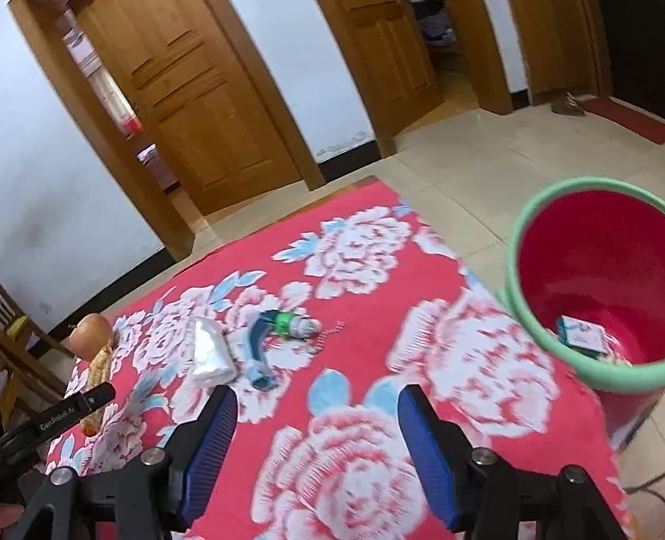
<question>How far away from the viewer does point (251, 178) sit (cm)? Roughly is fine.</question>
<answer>201 cm</answer>
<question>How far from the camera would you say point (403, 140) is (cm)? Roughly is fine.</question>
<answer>194 cm</answer>
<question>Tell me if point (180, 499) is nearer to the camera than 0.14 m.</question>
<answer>Yes</answer>
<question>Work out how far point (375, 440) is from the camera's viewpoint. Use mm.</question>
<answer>188 mm</answer>
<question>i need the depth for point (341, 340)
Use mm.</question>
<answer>259 mm</answer>
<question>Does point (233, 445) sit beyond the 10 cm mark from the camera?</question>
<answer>Yes</answer>
